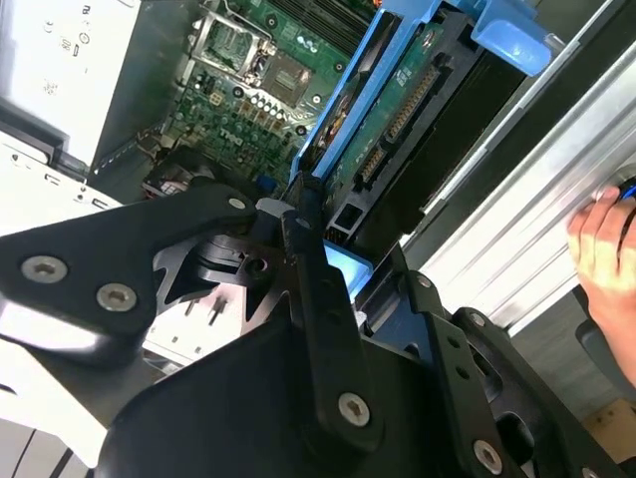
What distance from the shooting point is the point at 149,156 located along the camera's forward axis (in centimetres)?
37.1

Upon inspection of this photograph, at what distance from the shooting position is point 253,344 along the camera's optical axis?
2.97 inches

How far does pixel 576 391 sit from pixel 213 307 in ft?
6.506

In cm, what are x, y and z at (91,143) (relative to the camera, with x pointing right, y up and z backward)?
(-16.9, 7.1, -29.1)

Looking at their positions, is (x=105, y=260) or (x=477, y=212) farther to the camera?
(x=477, y=212)

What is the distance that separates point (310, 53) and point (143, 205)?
0.335 metres

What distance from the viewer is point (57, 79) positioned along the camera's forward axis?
26.8cm

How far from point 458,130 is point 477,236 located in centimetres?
40.8

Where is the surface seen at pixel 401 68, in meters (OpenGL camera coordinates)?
(0.027, 0.055, -0.127)

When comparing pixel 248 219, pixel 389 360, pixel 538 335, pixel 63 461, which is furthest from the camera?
pixel 538 335

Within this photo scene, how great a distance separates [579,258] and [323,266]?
1.593ft

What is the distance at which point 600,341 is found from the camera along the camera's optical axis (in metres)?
0.603

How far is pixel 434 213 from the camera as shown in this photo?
0.942ft

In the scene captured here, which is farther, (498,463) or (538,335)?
(538,335)

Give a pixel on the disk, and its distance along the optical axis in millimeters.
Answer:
[402,111], 117 millimeters

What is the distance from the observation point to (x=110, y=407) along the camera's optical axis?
0.061m

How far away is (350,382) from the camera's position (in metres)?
0.068

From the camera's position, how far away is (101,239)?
7.6 centimetres
